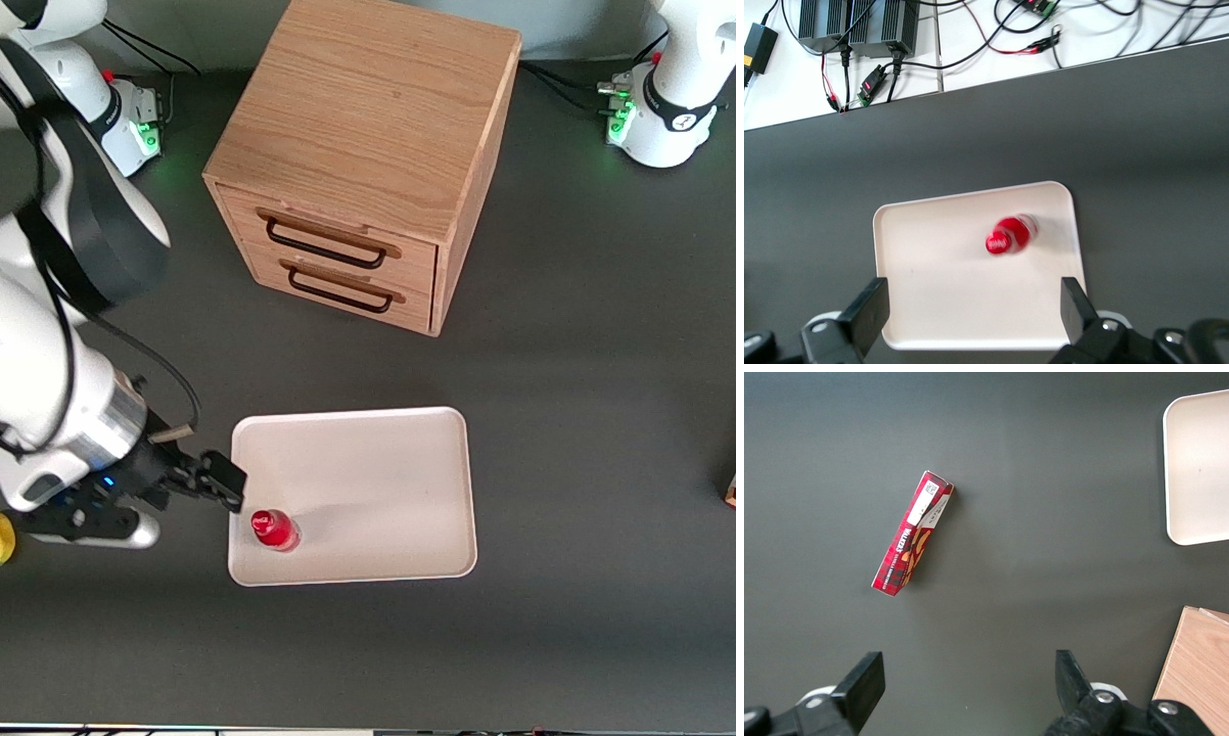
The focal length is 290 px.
> In the eye-in-hand camera, how far vertically is the tray at <942, 297> from the gripper's approach line?
A: up 0.197 m B: down 0.197 m
B
> Gripper aimed at the red bottle at <1008, 234>, within 0.02 m?
A: Yes B: No
B
> how far till the fingertips are even with the tray at <942, 297>
A: 0.209 m B: 0.343 m
B
